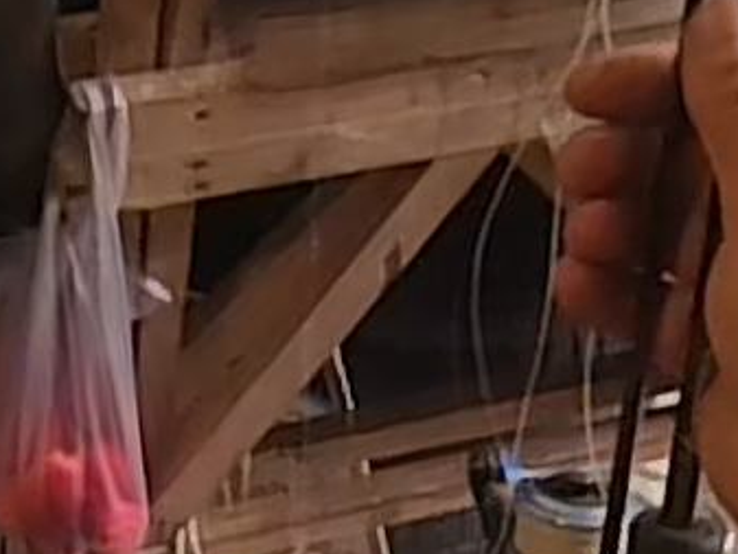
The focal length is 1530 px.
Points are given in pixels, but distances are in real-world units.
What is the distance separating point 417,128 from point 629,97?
0.537 m

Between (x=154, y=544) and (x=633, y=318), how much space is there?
0.783m

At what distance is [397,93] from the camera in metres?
0.931

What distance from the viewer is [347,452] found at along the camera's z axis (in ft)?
3.968

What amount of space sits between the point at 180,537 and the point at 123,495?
0.423 feet

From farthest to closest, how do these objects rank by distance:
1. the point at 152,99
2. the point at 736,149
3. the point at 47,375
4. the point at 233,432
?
the point at 233,432, the point at 47,375, the point at 152,99, the point at 736,149

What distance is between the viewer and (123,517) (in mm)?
1038

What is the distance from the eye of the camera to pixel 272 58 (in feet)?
3.054

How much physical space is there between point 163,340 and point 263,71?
0.703ft

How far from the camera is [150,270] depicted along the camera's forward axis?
990 millimetres

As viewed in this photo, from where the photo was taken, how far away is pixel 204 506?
3.794 feet

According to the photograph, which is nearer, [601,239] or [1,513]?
[601,239]

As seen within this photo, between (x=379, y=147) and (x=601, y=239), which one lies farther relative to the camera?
(x=379, y=147)

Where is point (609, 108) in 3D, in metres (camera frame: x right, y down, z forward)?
(0.063, -0.044, 0.405)

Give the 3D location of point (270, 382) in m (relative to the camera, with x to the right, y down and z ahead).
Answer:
(-0.070, 0.074, 1.079)

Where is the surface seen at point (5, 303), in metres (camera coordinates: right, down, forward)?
(-0.235, 0.017, 0.980)

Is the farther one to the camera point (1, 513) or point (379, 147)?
point (1, 513)

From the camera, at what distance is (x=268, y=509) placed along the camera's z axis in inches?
46.23

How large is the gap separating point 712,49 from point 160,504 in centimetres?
80.7

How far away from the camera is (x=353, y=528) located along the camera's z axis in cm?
145.9

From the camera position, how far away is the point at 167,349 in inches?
40.58

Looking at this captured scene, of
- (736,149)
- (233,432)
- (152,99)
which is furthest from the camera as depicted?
(233,432)

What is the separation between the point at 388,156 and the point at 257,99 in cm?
9.5
